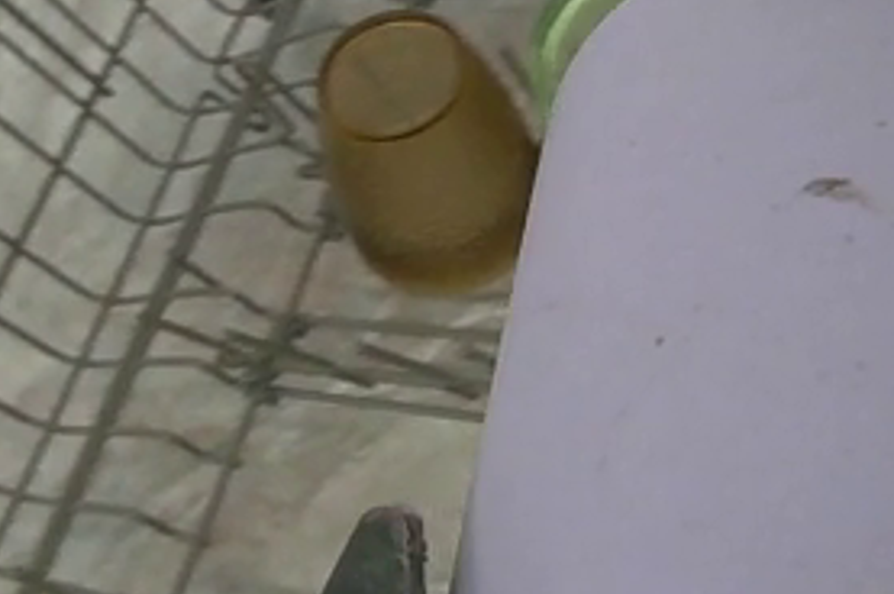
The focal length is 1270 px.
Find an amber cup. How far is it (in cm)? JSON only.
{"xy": [427, 143], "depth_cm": 37.8}
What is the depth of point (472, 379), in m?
0.453
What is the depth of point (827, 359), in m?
0.069
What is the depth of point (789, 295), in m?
0.076
